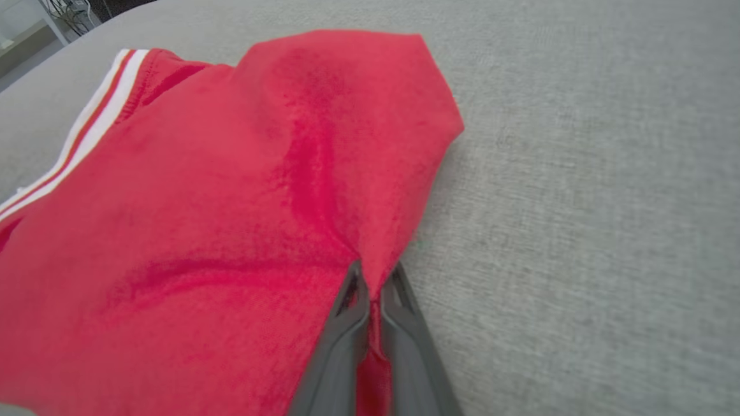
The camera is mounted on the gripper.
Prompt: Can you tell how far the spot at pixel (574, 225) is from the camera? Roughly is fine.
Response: 110 millimetres.

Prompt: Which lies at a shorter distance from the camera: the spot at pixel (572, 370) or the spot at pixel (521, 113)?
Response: The spot at pixel (572, 370).

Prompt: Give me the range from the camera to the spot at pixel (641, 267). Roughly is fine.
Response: 97 millimetres.

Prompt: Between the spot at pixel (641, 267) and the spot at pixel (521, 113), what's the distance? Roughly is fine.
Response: 85 millimetres.

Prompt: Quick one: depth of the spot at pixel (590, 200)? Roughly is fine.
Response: 114 millimetres.

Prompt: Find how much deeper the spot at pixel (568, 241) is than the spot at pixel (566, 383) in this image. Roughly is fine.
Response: 23 millimetres.

